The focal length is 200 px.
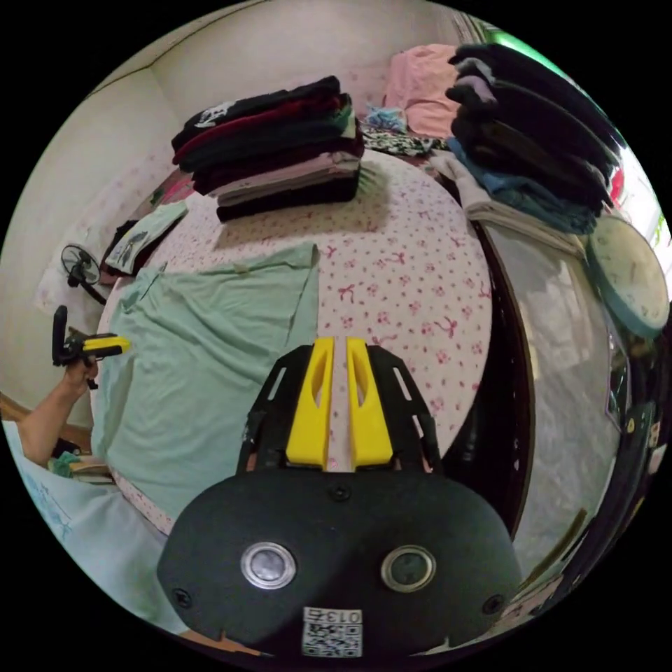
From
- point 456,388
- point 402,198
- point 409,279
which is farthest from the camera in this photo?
point 402,198

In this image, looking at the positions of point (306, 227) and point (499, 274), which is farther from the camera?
point (306, 227)

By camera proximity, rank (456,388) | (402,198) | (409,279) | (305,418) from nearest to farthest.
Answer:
1. (305,418)
2. (456,388)
3. (409,279)
4. (402,198)

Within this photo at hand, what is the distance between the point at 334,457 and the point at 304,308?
0.660ft

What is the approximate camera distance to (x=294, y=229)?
35.3cm

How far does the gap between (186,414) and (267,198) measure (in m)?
0.466

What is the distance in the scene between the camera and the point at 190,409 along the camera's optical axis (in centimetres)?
24.9

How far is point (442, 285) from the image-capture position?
0.258 metres

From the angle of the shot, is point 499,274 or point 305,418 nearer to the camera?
point 305,418

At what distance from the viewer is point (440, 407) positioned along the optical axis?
0.203 m

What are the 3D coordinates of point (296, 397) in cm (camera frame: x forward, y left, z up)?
(8.0, 1.7, -2.3)

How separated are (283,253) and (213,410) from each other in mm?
281

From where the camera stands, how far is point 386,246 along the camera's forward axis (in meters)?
0.299

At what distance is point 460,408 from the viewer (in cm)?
19.9

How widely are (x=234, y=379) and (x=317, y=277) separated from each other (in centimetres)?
19.7

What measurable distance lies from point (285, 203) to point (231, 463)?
0.509 m

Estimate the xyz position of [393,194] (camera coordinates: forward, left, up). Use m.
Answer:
(0.356, -0.125, 0.326)

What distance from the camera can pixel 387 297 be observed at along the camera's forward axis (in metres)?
0.264

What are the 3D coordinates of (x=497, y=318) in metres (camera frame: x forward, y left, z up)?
(0.252, -0.259, 0.038)

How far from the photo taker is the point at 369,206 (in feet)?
1.138

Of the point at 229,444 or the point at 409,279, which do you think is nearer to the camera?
the point at 229,444

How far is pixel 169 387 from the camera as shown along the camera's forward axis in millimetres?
270

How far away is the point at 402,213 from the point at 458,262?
0.494ft
